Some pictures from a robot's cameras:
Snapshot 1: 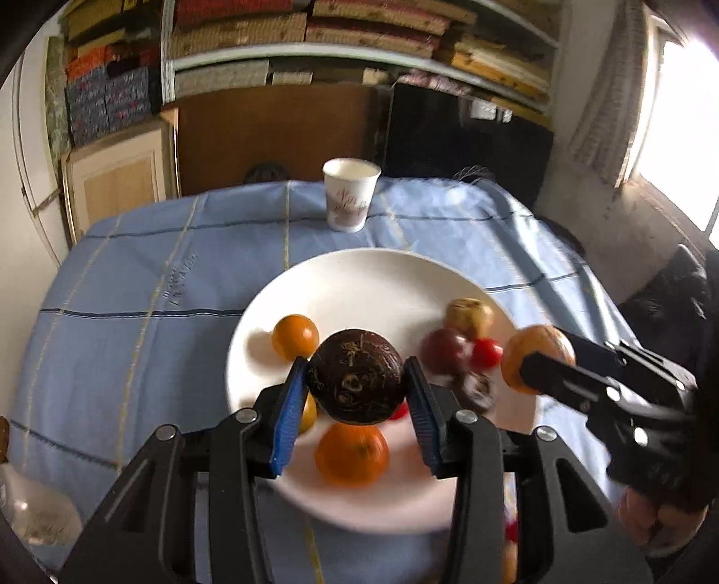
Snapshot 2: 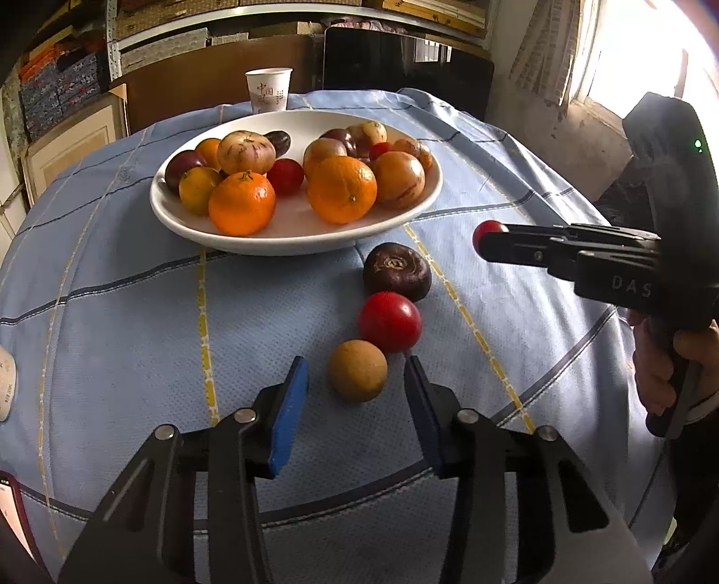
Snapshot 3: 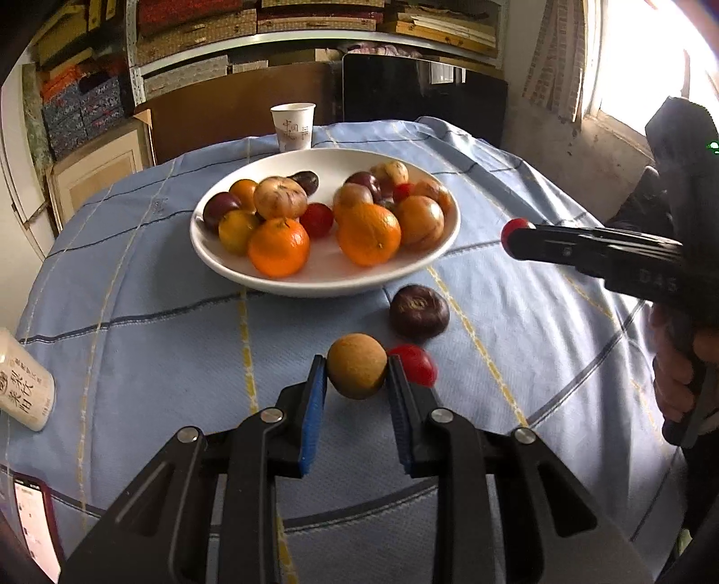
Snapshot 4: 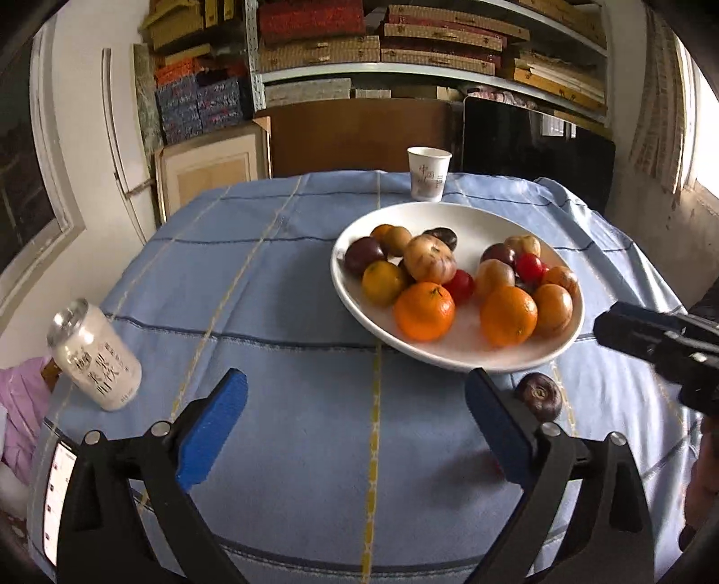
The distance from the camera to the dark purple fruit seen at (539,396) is 15.3 cm.
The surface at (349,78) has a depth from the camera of 96.2 cm.
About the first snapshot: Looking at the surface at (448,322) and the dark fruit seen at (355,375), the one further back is the surface at (448,322).
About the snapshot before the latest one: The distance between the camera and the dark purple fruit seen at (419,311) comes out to 17.6 cm.
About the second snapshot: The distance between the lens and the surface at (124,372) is 11.6 cm.
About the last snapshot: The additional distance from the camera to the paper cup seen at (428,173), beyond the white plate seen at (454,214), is 5.6 cm.
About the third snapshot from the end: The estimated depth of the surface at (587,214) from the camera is 28.7 cm.
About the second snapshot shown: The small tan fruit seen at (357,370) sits 11.6 cm from the camera.
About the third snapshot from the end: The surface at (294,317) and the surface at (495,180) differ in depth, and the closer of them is the surface at (294,317).
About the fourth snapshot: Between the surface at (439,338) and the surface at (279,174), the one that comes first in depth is the surface at (439,338).
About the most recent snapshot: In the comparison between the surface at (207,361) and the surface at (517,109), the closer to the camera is the surface at (207,361).
